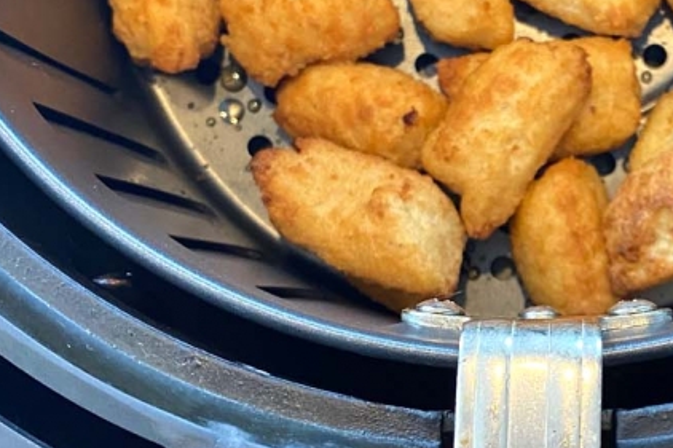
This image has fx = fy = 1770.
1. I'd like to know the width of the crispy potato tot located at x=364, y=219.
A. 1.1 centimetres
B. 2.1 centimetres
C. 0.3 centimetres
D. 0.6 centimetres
B. 2.1 centimetres
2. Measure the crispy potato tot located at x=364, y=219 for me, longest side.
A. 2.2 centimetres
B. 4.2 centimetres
B. 4.2 centimetres
